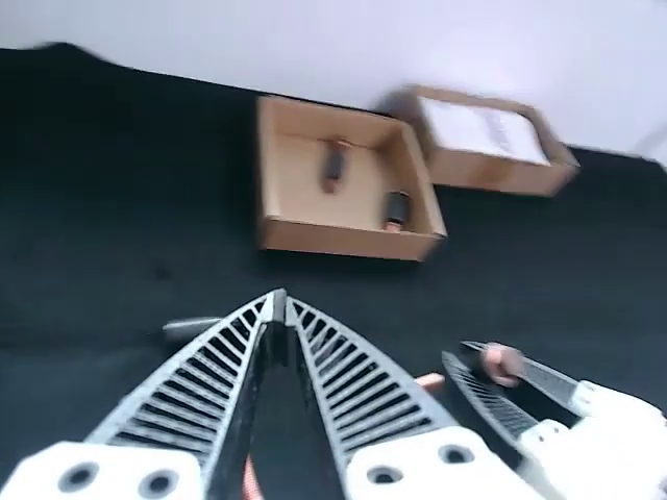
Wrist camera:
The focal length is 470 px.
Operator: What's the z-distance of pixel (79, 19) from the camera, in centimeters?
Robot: ~42.8 cm
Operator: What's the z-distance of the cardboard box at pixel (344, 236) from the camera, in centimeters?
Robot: ~40.5 cm
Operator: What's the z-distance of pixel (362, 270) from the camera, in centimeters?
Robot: ~41.8 cm
